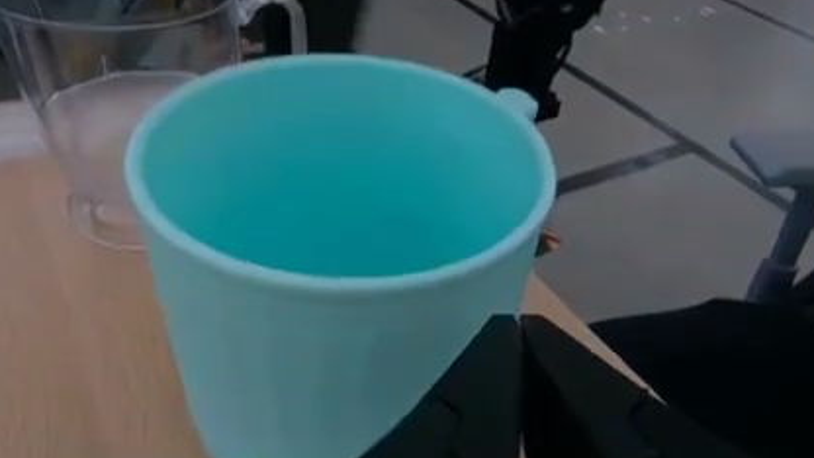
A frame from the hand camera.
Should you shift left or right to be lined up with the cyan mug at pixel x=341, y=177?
Pretty sure it's left.
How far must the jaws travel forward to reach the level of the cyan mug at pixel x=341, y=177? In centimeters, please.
Approx. 7.5 centimeters.
